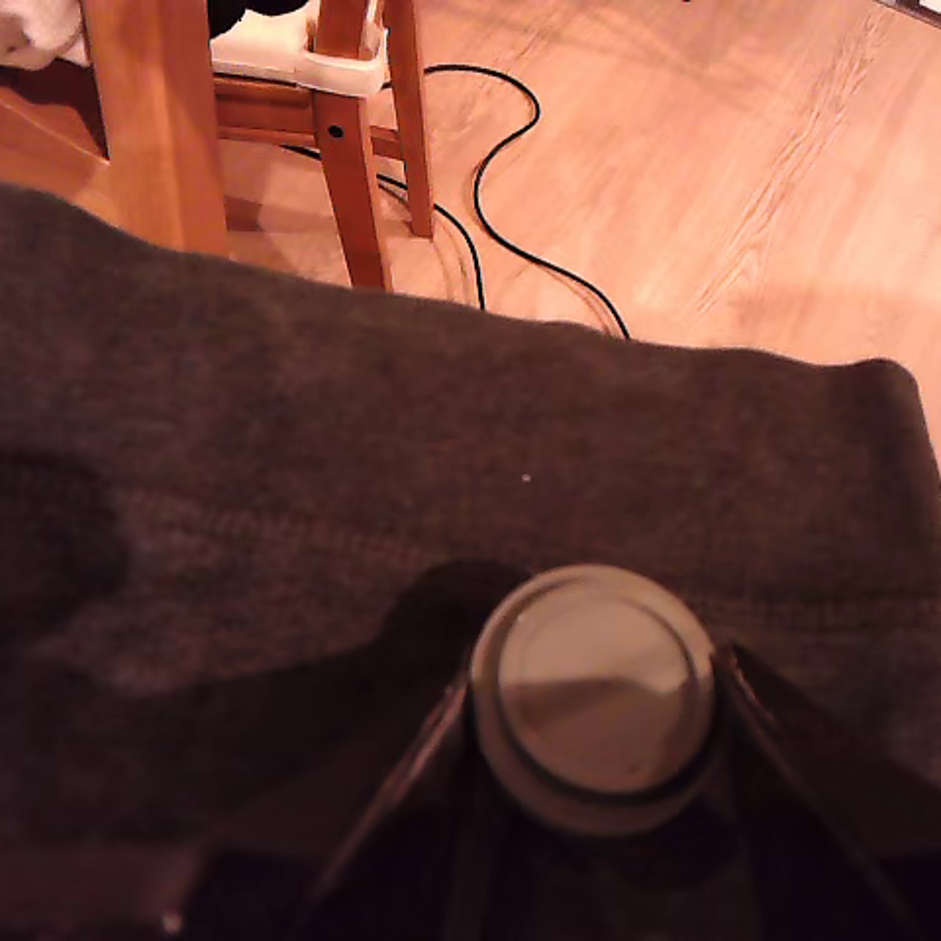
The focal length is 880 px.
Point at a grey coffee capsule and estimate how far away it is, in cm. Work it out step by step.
Pixel: (594, 696)
Edges: (593, 565), (593, 836)
Span in the image = 836 - 565 = 271 px
Real span ≈ 3.5 cm
Distance from the camera = focal length × real span / span in the image = 880 × 3.5 / 271 = 11.4 cm
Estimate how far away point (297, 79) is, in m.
0.65
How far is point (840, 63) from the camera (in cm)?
153.7
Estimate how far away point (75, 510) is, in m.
0.15
